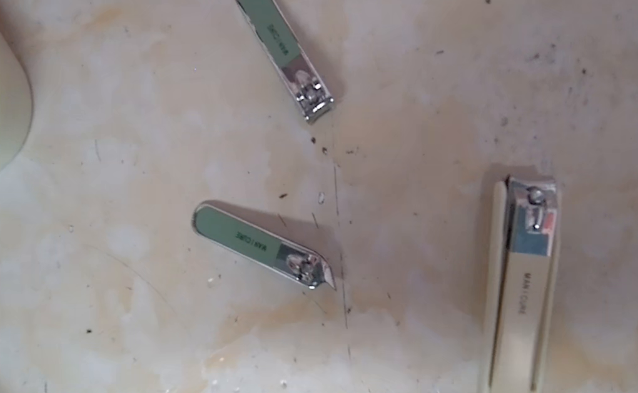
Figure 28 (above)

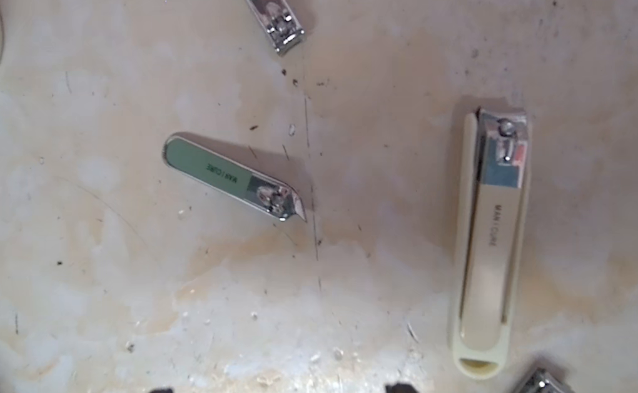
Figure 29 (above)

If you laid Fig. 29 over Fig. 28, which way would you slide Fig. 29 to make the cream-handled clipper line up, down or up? down
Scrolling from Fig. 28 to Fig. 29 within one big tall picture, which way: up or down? down
